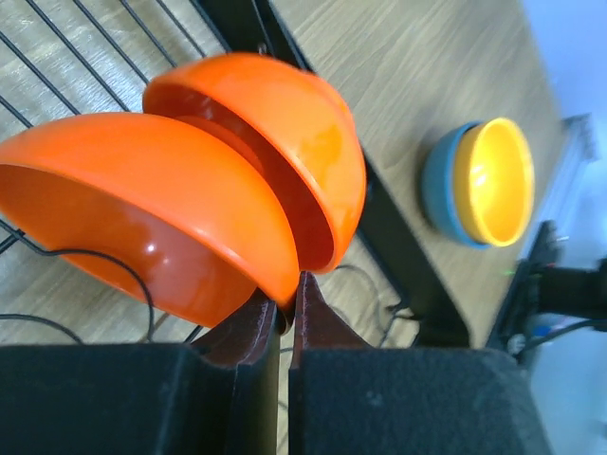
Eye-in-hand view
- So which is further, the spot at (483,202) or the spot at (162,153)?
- The spot at (483,202).
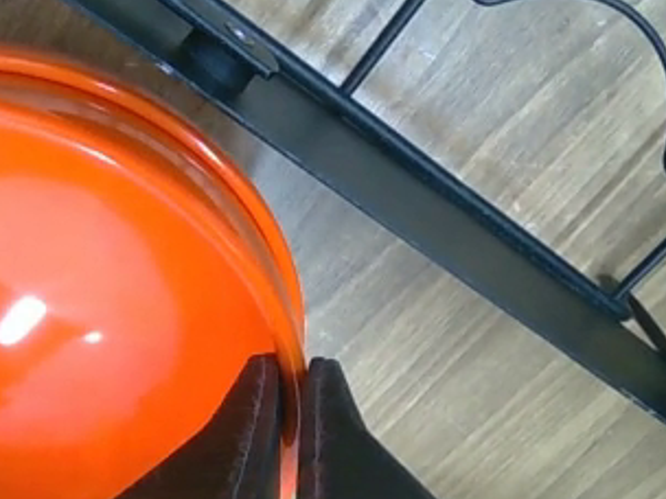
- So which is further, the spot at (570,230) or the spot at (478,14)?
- The spot at (570,230).
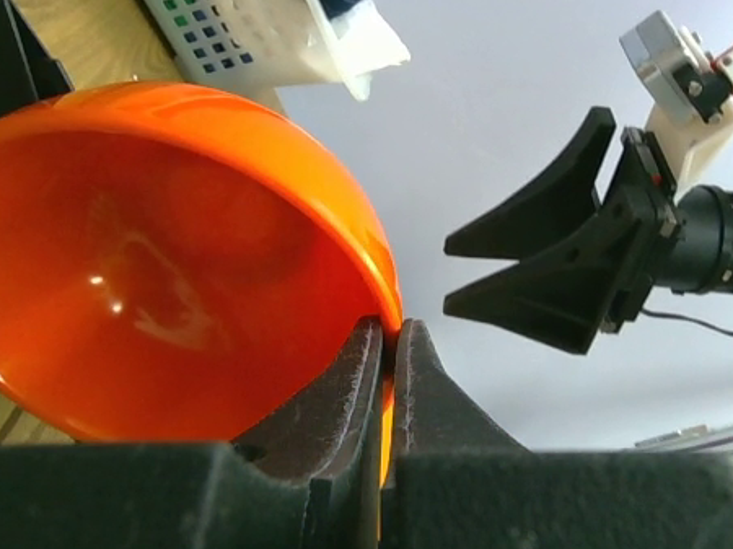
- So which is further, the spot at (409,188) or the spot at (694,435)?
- The spot at (694,435).
